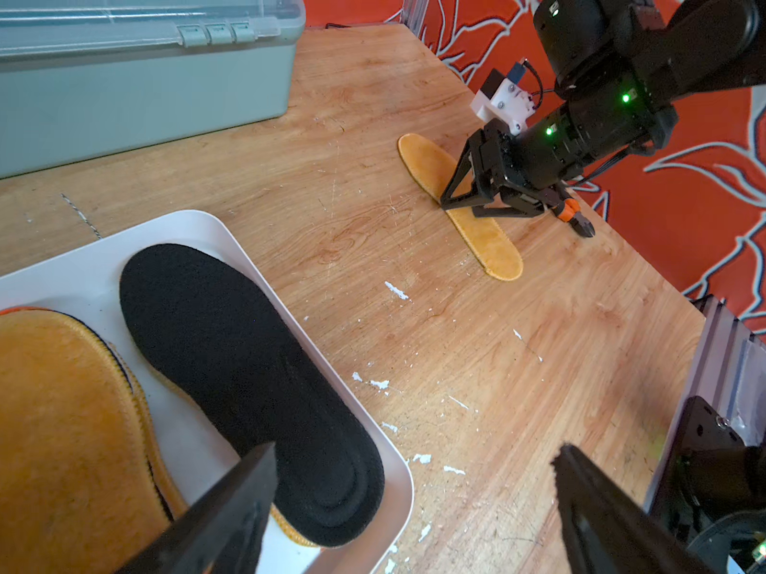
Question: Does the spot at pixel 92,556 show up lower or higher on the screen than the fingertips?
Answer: Lower

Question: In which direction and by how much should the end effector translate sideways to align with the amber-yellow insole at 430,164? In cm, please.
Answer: Right 2.6 centimetres

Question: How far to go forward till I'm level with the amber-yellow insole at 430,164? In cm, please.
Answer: 38.6 centimetres

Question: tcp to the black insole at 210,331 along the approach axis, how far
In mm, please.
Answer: 121 millimetres

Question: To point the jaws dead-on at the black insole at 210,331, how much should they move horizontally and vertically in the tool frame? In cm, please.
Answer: Left 13.9 centimetres; down 4.4 centimetres

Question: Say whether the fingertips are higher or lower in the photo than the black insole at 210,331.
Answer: Lower

